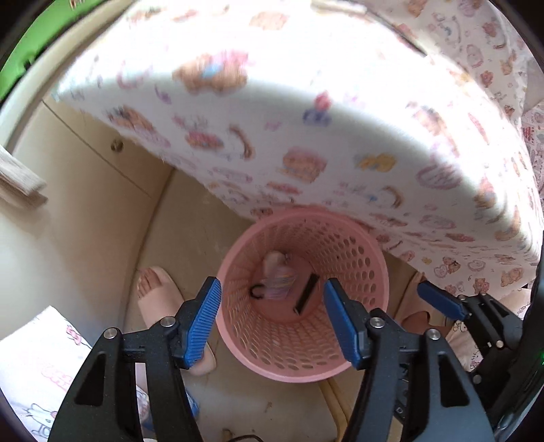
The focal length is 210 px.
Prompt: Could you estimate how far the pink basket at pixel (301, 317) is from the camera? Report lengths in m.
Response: It's about 0.440 m away.

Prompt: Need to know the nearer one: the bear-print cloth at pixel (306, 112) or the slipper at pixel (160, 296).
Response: It looks like the bear-print cloth is nearer.

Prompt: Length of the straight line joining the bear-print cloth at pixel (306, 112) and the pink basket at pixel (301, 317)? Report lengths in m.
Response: Looks like 0.452 m.

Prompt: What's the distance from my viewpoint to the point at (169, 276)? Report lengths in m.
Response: Around 0.423 m.

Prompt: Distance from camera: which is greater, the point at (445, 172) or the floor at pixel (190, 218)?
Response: The floor at pixel (190, 218) sits farther back.

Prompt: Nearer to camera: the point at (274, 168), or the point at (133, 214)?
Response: Going with the point at (274, 168).

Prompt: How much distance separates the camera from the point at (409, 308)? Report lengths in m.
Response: Somewhere near 0.431 m.

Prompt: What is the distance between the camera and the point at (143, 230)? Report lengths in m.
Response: About 0.428 m.

